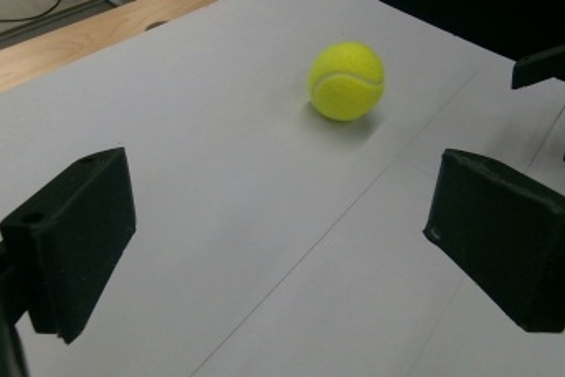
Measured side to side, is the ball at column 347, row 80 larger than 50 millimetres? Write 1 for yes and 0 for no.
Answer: 1
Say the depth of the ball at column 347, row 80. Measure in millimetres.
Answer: Its depth is about 287 millimetres.
